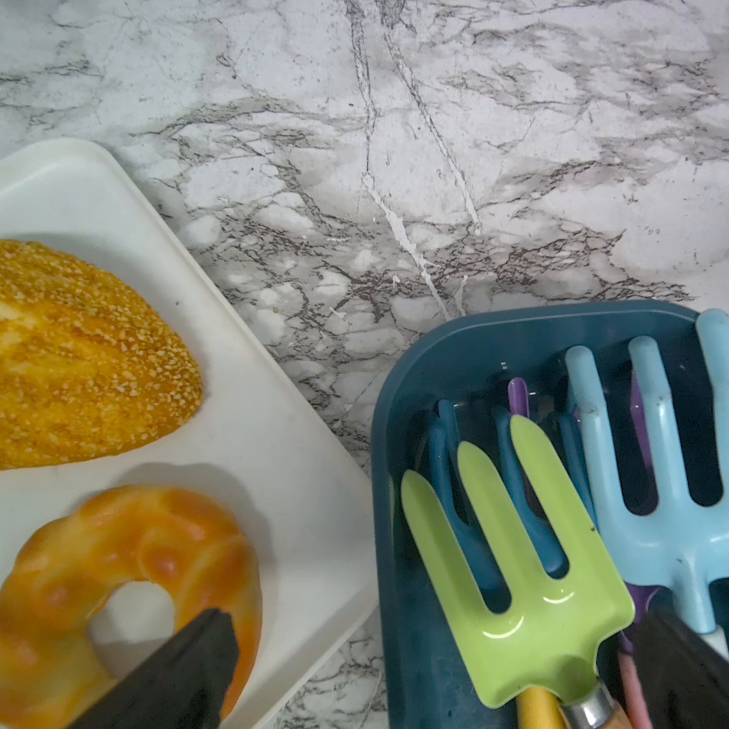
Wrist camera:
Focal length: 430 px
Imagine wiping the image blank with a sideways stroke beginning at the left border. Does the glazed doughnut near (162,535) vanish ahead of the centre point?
yes
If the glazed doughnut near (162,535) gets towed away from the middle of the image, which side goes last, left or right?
right
